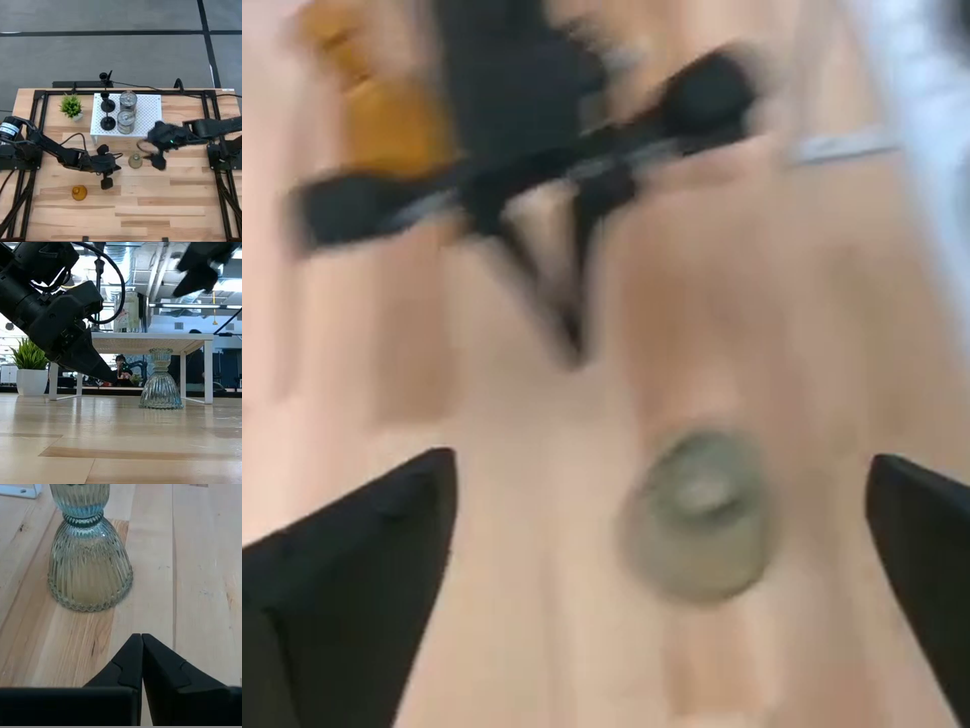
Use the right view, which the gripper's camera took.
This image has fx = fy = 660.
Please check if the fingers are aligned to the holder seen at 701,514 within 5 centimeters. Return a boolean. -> false
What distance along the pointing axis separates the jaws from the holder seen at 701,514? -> about 158 millimeters
